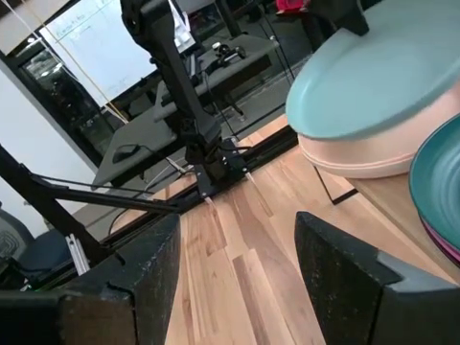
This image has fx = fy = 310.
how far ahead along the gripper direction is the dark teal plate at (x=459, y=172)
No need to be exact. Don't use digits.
One hundred thirteen millimetres
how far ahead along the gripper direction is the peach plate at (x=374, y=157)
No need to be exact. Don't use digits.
Two hundred one millimetres
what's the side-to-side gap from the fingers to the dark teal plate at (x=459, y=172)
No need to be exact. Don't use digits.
One hundred seventy millimetres to the right
